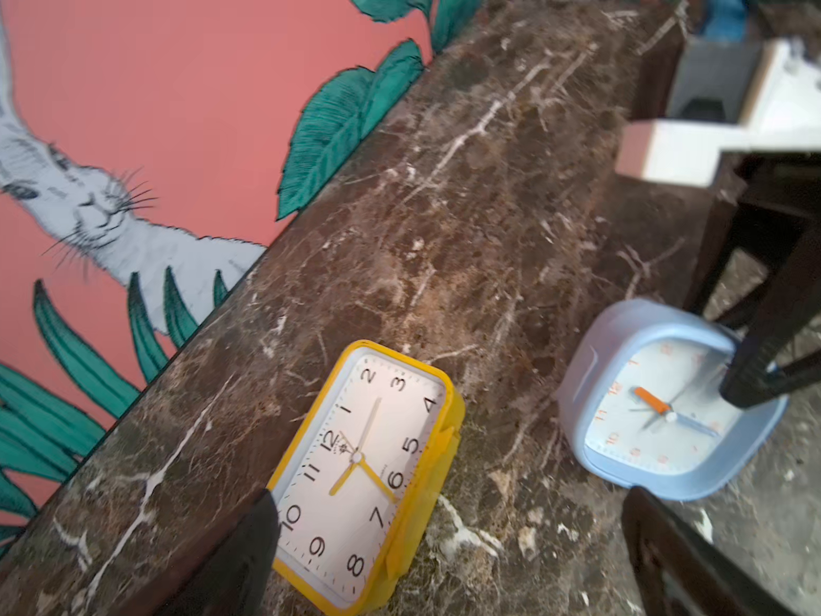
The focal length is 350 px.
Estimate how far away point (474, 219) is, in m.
0.367
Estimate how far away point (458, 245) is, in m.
0.356
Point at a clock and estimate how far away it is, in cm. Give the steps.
Position in the image: (653, 428)
Edges: (627, 486), (709, 322)
Span in the image = √((709 − 627)² + (486 − 322)²) = 183 px
Real span ≈ 9.1 cm
Depth = focal length × real span / span in the image = 350 × 9.1 / 183 = 17.4 cm
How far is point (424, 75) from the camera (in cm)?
52.8
